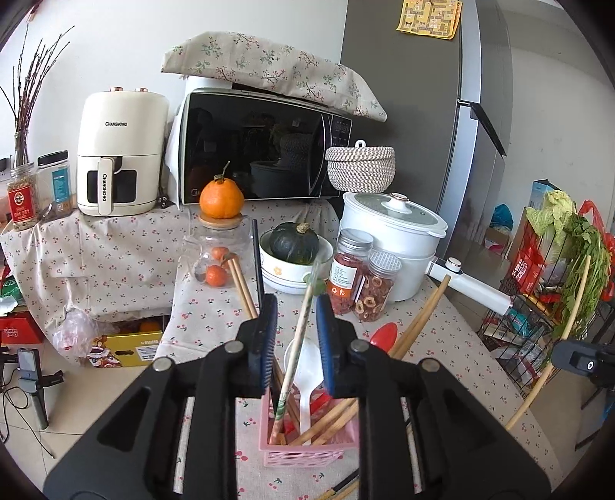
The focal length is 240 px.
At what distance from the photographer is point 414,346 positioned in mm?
345

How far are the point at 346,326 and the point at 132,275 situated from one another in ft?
1.806

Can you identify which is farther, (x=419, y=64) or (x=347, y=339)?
(x=419, y=64)

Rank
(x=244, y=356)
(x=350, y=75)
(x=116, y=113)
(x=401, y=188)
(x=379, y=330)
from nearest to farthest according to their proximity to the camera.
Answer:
(x=244, y=356) < (x=379, y=330) < (x=116, y=113) < (x=350, y=75) < (x=401, y=188)

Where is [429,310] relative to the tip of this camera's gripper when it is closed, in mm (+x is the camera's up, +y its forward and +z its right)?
(-16, 21, 99)

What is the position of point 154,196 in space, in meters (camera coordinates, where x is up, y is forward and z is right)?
(0.110, 0.489, -0.343)

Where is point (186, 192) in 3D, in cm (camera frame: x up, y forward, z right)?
(10.2, 44.9, -23.1)

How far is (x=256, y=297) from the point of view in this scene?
0.418 meters

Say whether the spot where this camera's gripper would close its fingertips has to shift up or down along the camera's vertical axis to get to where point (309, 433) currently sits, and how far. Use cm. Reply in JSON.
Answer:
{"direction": "down", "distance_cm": 12.4}

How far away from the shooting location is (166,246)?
0.505m

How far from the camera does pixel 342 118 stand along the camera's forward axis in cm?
57.4

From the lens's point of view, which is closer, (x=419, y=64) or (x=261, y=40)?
(x=261, y=40)

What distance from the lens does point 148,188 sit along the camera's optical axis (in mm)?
462

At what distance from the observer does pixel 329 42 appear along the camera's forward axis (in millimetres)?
726

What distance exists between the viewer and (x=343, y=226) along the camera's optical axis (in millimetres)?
473

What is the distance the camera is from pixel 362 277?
380mm

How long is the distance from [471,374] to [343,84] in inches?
27.39

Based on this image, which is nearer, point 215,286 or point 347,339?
point 347,339

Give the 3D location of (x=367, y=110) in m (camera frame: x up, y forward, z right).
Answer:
(0.355, 0.552, 0.191)

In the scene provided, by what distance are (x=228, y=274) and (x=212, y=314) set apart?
118 mm

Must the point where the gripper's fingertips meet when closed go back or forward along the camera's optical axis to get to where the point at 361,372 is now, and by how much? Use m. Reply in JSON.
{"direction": "back", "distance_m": 0.061}

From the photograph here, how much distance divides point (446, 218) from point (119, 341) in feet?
3.084

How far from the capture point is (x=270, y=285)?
450mm

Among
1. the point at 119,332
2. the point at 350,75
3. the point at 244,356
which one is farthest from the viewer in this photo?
the point at 350,75

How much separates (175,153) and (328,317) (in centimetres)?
49.5

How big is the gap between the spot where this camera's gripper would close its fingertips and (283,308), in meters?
0.285

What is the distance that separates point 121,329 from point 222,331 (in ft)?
1.223
